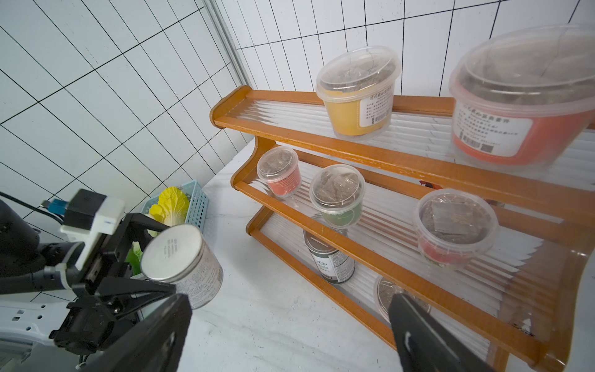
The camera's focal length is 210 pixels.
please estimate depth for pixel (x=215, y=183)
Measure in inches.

31.9 in

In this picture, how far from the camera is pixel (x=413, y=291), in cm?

24.0 cm

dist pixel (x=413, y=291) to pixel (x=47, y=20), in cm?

87.2 cm

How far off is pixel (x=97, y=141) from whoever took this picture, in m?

0.592 m

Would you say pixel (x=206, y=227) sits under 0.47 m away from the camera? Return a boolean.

false

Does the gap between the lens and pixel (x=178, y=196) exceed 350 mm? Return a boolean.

true

